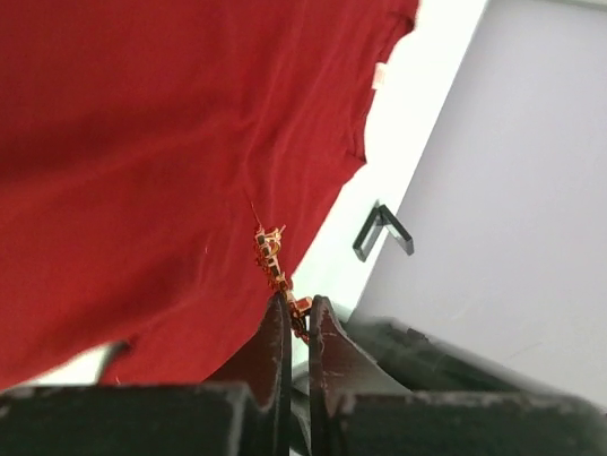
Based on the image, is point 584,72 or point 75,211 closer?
point 75,211

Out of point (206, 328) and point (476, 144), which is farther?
point (476, 144)

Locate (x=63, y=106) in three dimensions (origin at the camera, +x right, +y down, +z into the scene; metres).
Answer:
(-0.101, -0.051, 0.188)

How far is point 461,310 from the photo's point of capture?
802 mm

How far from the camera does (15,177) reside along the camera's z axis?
0.182 m

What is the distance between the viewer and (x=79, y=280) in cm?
23.2

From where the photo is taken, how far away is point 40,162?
0.619 feet

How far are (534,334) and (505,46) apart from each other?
51.4cm

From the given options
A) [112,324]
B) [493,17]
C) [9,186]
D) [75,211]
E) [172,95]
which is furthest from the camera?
[493,17]

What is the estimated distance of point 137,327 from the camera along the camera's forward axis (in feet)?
0.915

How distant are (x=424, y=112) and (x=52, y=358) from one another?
2.006 feet

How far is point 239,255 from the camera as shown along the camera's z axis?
1.179 feet

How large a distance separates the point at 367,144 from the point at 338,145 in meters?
0.092

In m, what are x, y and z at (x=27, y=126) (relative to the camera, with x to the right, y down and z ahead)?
(-0.111, -0.041, 0.178)

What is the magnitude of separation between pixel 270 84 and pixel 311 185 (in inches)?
5.38

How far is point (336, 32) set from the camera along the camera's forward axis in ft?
1.180

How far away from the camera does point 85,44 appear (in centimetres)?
18.7

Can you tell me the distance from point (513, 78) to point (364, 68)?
504 millimetres

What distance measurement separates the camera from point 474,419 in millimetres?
32

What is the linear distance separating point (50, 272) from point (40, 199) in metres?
0.040

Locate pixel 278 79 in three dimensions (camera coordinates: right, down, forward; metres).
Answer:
(-0.018, -0.105, 0.318)

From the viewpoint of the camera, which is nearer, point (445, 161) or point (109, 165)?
point (109, 165)

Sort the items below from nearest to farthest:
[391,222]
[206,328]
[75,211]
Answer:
1. [75,211]
2. [206,328]
3. [391,222]
